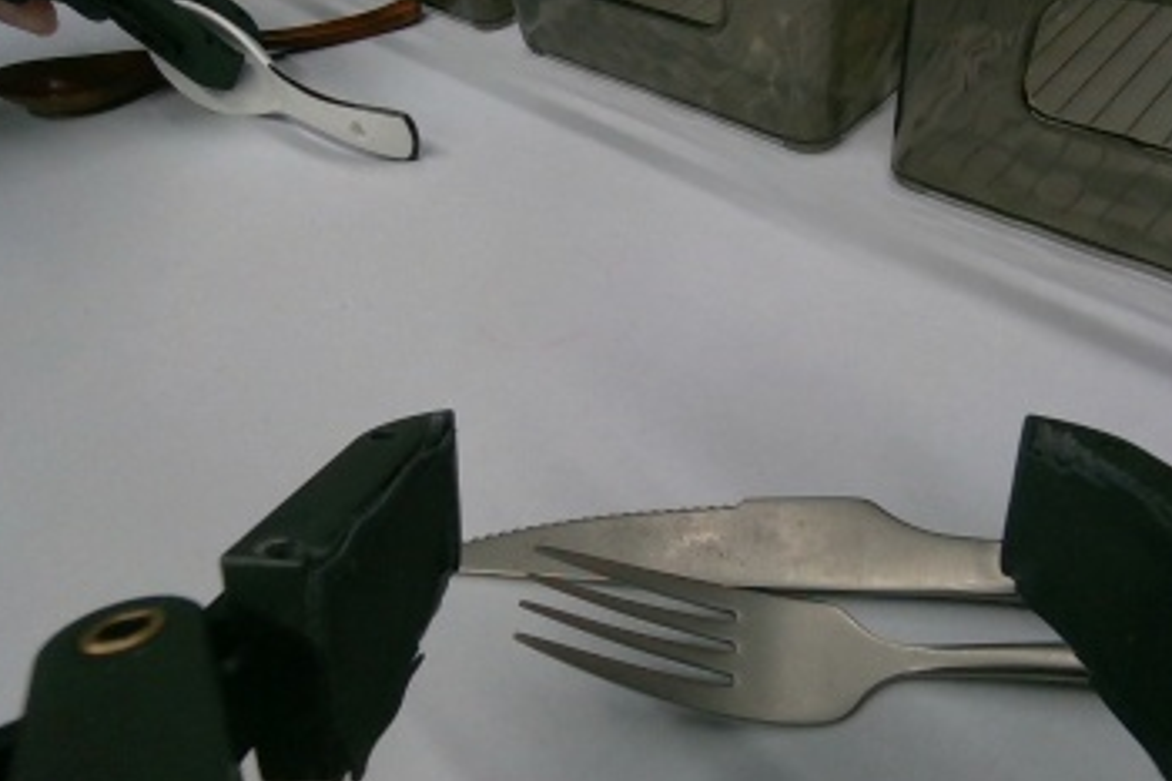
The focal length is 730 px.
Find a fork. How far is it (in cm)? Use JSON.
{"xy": [798, 662], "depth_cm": 13.0}
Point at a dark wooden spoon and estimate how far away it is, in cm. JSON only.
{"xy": [85, 85], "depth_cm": 30.7}
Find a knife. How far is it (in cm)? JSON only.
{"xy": [828, 544], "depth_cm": 14.3}
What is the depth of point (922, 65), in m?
0.184
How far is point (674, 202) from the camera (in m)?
0.220
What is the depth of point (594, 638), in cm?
13.8
